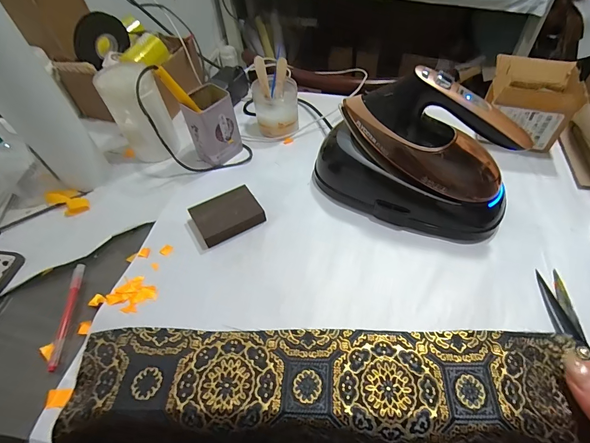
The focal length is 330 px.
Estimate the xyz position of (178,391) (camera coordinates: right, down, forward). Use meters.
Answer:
(-0.066, 0.098, 0.200)

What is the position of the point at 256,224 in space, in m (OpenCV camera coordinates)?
(-0.058, 0.005, 0.530)

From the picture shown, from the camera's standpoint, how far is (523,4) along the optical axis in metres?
1.200

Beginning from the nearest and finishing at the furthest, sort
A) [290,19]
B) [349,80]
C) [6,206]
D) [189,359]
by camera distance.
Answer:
[189,359], [6,206], [349,80], [290,19]

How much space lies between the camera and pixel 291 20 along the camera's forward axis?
172.6 cm

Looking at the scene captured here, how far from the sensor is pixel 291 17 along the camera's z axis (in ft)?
5.665

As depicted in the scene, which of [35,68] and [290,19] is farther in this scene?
[290,19]

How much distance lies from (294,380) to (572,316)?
1.325 ft

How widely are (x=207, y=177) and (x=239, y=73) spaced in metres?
0.268

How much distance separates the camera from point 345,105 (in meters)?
0.493

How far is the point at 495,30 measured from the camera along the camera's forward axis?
1.592m

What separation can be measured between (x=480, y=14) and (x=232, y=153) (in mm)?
1747

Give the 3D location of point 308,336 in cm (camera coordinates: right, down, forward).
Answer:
(0.9, 7.4, 21.5)

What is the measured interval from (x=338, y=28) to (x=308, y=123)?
148.1 centimetres

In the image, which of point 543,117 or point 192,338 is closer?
point 192,338

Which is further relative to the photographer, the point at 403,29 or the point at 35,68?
the point at 403,29

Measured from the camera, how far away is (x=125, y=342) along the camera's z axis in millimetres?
222

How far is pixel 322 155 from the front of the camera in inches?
21.74

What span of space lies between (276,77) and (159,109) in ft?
0.705

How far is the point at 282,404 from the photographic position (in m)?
0.191

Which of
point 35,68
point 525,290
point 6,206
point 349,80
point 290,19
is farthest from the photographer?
point 290,19

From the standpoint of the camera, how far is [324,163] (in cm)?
55.3

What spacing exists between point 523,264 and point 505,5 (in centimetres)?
127.5
